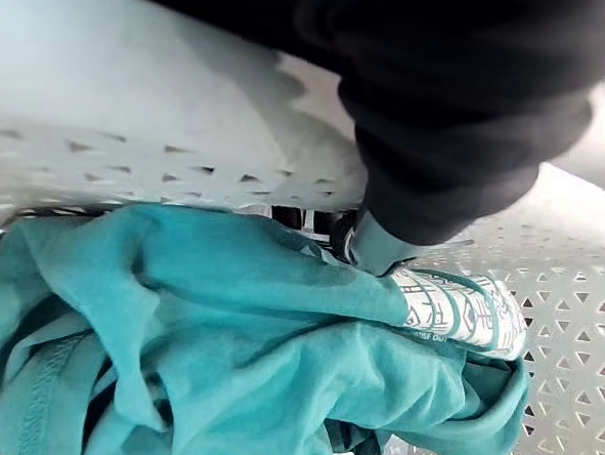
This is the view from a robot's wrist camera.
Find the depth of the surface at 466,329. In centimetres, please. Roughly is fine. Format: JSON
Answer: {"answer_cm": 14}
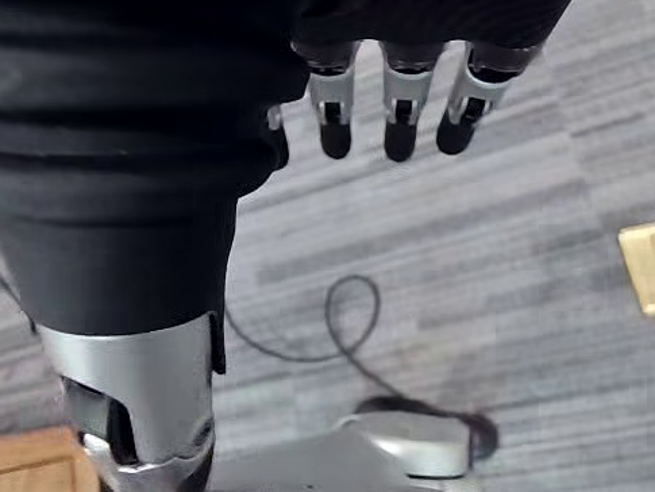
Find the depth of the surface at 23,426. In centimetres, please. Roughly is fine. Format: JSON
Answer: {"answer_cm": 73}
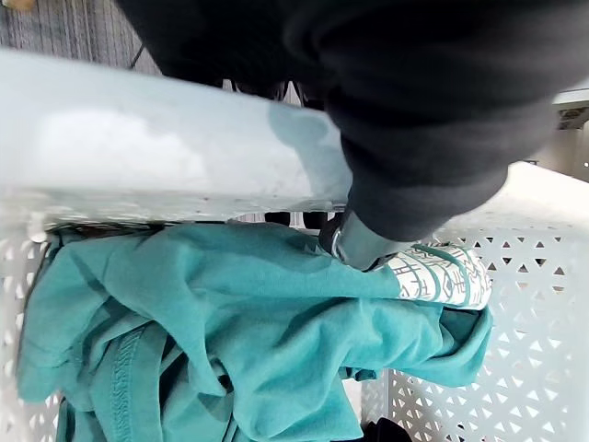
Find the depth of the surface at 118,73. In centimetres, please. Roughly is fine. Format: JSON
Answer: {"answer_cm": 5}
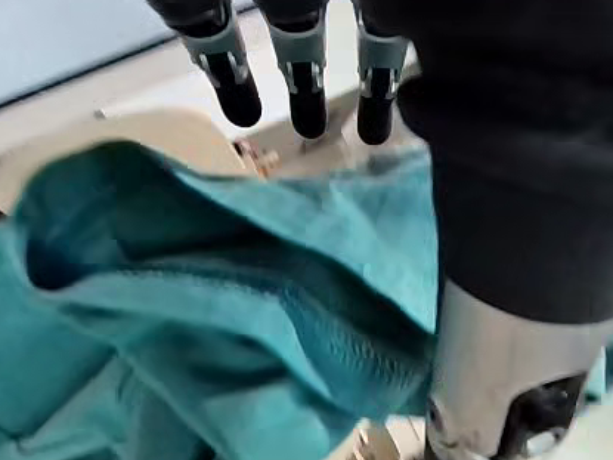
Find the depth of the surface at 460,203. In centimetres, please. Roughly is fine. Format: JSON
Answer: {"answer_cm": 7}
